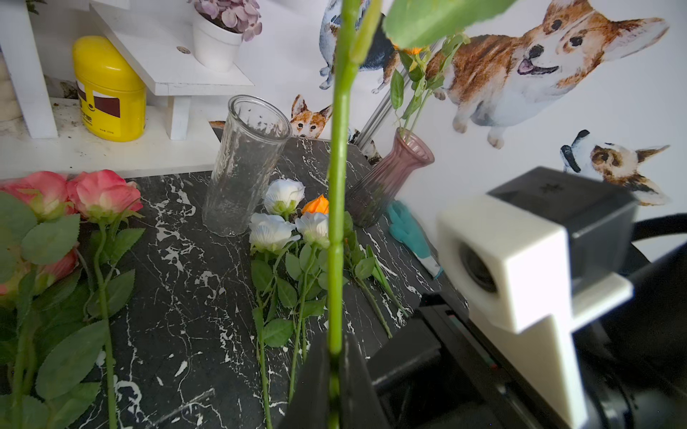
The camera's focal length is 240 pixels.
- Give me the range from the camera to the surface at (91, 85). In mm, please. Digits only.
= 307
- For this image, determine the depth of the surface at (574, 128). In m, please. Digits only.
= 0.510
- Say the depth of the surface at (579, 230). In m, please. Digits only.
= 0.072
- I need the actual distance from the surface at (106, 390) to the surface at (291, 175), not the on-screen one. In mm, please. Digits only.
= 422
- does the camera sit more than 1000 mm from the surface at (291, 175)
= No
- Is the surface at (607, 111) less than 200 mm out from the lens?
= No
